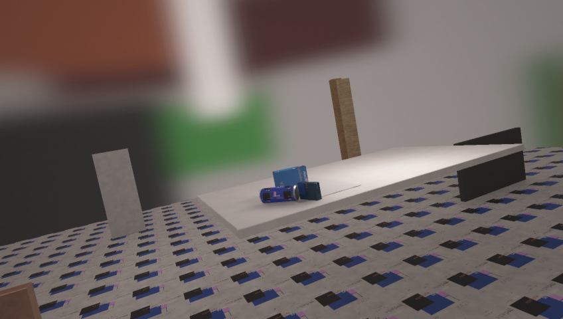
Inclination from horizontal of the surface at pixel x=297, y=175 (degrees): 90
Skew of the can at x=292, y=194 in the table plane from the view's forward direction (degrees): 66
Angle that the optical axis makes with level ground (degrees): 5
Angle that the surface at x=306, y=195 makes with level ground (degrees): 90
